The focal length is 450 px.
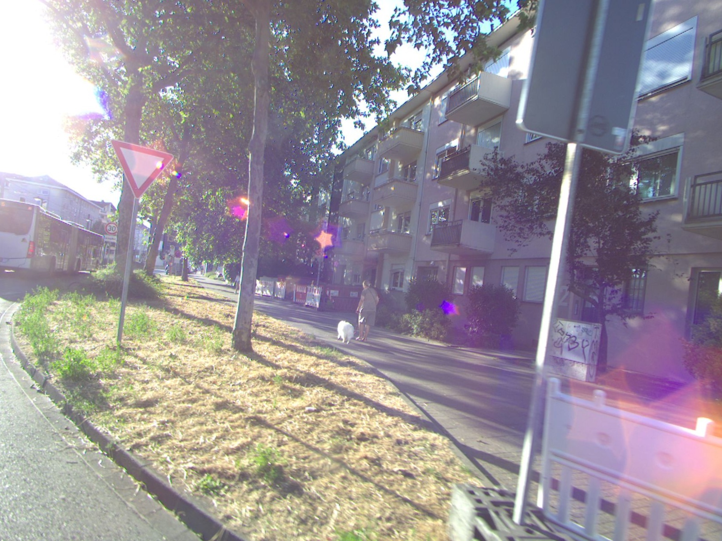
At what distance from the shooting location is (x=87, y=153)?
21.1m

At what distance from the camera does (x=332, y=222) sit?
39948mm

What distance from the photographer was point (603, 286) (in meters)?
9.63

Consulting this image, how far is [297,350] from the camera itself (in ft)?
27.8

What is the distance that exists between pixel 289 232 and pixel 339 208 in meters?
4.45

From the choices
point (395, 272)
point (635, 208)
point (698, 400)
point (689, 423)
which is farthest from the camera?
point (395, 272)

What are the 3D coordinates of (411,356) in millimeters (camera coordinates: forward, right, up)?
(9676, 1105, -1821)

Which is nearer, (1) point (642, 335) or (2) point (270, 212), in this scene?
(1) point (642, 335)

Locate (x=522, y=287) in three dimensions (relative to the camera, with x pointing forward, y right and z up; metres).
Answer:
(15.59, 5.68, -0.58)

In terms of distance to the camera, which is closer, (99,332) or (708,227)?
(99,332)

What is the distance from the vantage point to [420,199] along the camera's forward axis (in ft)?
78.1

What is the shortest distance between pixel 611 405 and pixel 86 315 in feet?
32.7

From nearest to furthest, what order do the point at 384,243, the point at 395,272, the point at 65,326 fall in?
the point at 65,326, the point at 384,243, the point at 395,272

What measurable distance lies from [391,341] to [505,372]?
3921 millimetres

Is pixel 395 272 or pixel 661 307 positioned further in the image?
pixel 395 272

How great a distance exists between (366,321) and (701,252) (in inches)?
308

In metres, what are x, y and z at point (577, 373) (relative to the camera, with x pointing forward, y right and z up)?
(8.62, 4.24, -1.95)

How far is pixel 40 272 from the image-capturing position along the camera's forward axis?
19974 mm

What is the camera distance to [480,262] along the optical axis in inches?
713

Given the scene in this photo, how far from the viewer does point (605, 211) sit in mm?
9636

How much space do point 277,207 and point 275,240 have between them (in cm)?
530

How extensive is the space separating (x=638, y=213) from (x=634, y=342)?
346 cm

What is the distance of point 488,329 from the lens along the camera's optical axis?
549 inches
